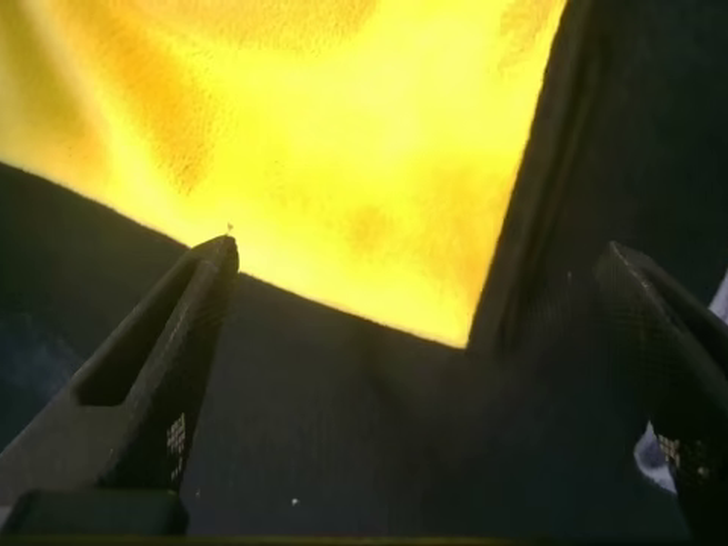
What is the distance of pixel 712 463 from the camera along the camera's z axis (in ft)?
0.259

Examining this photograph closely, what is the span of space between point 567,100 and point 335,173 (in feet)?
0.303

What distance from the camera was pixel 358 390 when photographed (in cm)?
20.7

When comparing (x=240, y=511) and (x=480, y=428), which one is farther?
(x=240, y=511)

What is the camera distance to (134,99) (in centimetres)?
20.9

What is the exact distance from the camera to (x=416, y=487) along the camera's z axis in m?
0.208

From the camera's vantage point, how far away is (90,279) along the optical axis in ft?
0.734

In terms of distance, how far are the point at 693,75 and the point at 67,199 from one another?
0.259 metres

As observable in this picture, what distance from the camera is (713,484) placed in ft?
0.259

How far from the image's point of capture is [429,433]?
0.670 feet

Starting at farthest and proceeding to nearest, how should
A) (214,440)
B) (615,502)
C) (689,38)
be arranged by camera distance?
(214,440) → (615,502) → (689,38)

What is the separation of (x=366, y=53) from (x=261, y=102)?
0.047m

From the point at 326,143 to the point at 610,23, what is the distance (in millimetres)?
114

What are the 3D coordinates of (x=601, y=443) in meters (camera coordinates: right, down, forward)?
(0.096, 0.069, 0.194)

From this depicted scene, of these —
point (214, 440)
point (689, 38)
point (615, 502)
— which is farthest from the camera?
point (214, 440)

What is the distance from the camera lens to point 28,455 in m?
0.070

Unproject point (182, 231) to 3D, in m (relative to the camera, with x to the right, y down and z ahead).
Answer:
(-0.077, -0.018, 0.212)

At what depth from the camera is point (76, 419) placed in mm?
75

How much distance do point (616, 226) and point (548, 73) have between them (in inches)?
2.47

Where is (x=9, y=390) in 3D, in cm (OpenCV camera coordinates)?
(-16.8, 5.6, 23.7)

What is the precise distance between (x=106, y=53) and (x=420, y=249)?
15.2cm

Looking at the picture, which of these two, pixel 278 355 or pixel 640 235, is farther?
pixel 278 355

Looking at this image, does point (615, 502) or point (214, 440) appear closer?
point (615, 502)
